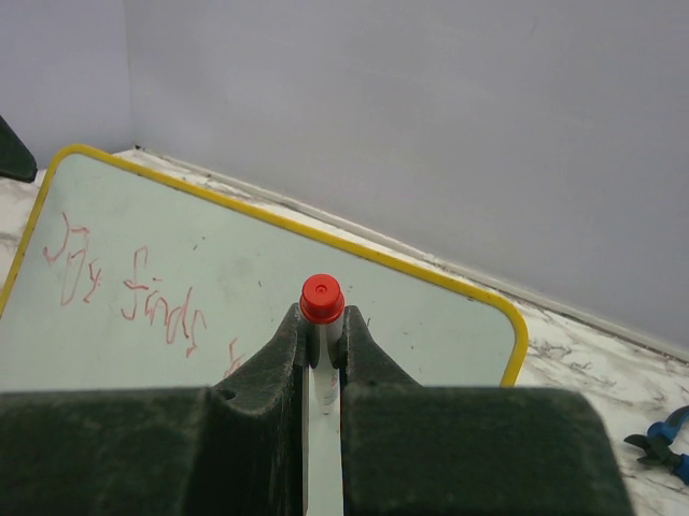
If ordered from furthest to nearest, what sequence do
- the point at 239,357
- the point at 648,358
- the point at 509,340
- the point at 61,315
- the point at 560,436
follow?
the point at 648,358, the point at 61,315, the point at 239,357, the point at 509,340, the point at 560,436

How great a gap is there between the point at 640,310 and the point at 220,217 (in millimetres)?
582

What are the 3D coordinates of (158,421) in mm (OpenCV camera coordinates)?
(-16, 14, 36)

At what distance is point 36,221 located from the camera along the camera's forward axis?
0.265 metres

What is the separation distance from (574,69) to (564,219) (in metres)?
0.187

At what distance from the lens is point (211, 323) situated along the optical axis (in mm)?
230

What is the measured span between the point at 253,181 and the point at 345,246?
573 millimetres

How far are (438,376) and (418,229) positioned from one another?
1.551ft

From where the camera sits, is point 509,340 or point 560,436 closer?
point 560,436

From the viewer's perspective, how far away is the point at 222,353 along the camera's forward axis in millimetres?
227

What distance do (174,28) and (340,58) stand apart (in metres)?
0.307

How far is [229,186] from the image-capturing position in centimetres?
72.3

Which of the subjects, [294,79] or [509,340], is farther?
[294,79]

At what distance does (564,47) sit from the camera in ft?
1.610

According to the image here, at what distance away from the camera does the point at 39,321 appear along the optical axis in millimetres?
256

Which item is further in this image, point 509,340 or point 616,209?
point 616,209

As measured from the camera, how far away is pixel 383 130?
617 mm

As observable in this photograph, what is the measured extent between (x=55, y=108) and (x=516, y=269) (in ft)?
2.517

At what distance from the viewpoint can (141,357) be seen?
238 mm

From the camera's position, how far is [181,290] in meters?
0.236

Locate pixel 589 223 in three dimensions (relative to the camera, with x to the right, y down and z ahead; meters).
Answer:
(0.318, -0.050, 0.552)

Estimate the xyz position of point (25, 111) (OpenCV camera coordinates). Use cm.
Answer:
(-49.3, -22.9, 63.6)

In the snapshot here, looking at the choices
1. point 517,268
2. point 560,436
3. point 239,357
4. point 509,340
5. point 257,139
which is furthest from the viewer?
point 257,139
